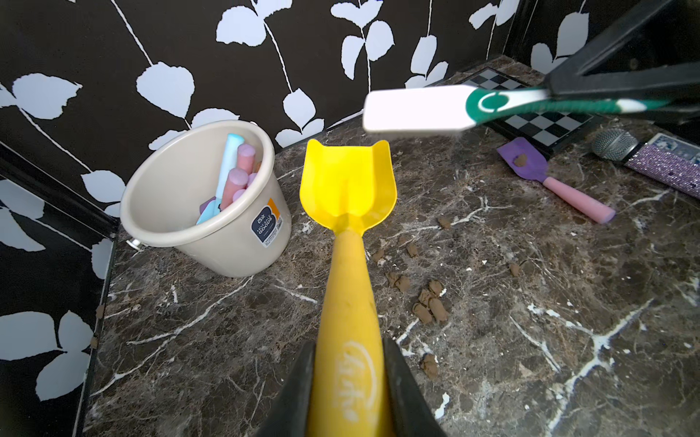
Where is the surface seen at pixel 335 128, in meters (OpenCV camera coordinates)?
(-0.021, -0.217, 0.678)

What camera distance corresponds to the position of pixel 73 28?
0.38m

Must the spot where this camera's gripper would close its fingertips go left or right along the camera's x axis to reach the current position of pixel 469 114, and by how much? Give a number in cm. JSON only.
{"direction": "right", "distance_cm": 9.3}

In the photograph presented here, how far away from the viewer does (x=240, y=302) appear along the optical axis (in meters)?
0.42

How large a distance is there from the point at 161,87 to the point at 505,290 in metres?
0.69

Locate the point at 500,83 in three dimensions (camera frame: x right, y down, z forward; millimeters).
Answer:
(380, -293, 595)

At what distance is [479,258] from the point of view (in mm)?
394

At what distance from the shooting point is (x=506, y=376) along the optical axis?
12.03 inches

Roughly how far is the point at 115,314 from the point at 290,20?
613 mm

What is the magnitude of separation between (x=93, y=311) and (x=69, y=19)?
485 millimetres

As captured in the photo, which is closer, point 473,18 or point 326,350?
point 326,350

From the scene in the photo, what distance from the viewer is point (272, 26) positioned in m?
0.48

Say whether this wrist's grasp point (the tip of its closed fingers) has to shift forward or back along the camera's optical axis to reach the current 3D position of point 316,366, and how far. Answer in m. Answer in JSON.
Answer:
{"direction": "back", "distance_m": 0.023}

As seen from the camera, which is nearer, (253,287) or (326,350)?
(326,350)

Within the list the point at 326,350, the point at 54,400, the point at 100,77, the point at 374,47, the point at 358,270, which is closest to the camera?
the point at 326,350

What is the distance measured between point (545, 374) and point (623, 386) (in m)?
0.08

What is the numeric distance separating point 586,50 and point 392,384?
20.3 centimetres

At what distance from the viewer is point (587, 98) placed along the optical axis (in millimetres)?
149

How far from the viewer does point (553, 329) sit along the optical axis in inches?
12.79

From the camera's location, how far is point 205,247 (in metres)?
0.32

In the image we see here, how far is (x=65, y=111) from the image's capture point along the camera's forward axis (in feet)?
1.44

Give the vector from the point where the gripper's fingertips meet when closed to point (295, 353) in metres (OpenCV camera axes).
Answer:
(-0.071, 0.143, 0.264)

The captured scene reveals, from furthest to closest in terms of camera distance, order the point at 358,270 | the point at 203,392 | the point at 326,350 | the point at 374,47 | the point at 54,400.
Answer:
the point at 374,47
the point at 54,400
the point at 203,392
the point at 358,270
the point at 326,350

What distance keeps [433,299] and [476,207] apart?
0.621 feet

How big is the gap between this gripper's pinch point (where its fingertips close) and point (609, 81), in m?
0.20

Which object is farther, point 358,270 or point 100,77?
point 100,77

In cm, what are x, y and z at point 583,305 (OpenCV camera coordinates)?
(32.8, 12.0, 33.5)
